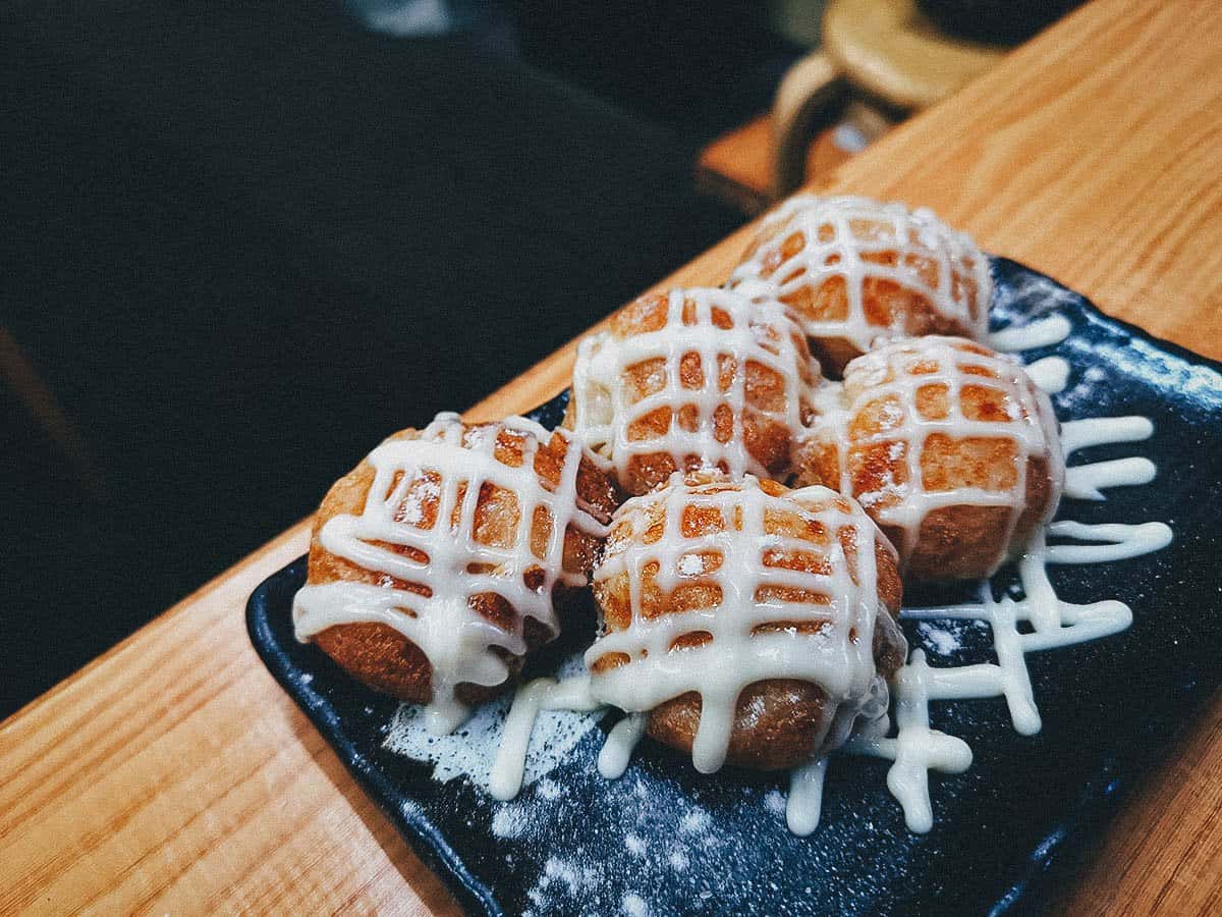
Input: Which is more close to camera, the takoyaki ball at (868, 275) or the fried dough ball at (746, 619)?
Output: The fried dough ball is closer to the camera.
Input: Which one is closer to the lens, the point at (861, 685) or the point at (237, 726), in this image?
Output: The point at (861, 685) is the nearer one.
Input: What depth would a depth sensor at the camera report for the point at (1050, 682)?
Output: 17.4 cm.
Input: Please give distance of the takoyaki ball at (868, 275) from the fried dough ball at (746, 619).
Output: My estimate is 7.2 cm.
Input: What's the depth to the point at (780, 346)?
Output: Estimated at 19.4 cm.
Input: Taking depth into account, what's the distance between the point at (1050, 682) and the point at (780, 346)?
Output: That's roughly 6.5 cm.
